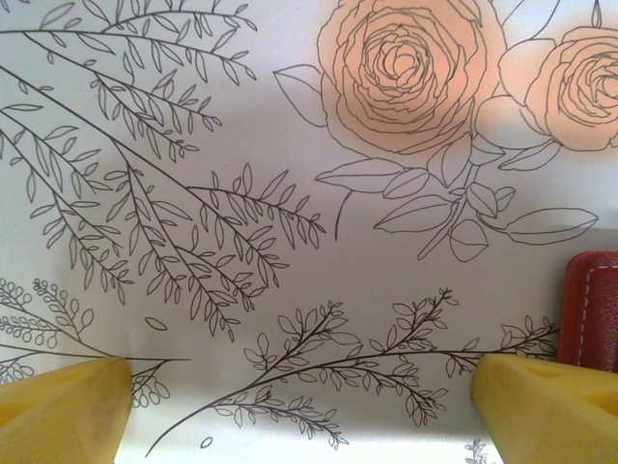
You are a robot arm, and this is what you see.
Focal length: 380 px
**Question:** Is the red folding wallet at (x=589, y=324) less than 2 in from the gripper's fingertips?
**Answer:** nope

